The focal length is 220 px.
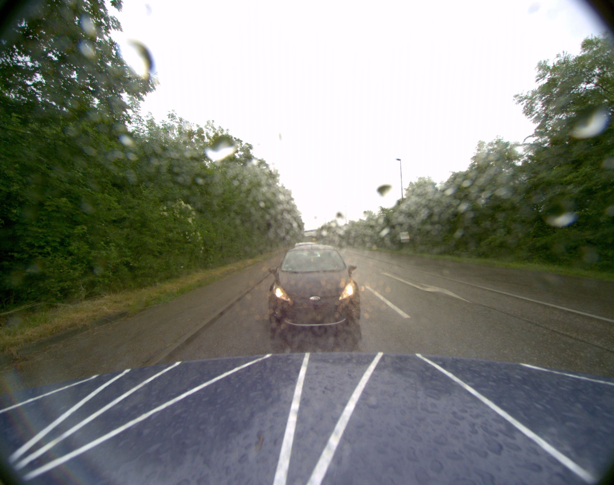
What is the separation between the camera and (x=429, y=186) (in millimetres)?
18878

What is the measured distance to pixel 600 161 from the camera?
7.44 m

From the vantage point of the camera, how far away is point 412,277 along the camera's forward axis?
898cm

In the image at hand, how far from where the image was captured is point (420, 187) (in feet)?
63.6

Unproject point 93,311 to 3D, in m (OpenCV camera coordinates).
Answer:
(-5.00, 1.54, 5.01)

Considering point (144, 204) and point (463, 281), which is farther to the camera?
point (144, 204)

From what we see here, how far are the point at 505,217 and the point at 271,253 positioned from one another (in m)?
22.2

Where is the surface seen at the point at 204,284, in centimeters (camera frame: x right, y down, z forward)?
(-410, 155, 849)

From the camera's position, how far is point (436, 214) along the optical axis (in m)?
22.1

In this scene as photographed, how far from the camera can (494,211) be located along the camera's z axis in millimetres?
13233

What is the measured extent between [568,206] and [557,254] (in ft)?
6.68

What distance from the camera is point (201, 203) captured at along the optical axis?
1232 cm

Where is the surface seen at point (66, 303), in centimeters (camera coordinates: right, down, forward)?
(-532, 128, 474)

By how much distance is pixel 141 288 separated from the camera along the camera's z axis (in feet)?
22.4

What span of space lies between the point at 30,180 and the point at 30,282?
6.62 ft

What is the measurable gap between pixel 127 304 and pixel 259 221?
17112mm

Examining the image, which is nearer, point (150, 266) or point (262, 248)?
point (150, 266)

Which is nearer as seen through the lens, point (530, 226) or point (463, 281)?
point (463, 281)

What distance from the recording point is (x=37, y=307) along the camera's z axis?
14.1ft

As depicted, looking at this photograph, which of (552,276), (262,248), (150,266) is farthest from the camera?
(262,248)

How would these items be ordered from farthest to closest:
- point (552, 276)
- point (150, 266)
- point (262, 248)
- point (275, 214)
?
point (275, 214) → point (262, 248) → point (552, 276) → point (150, 266)

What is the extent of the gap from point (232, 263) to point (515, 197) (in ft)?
57.2

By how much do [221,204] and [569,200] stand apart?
18.9 m
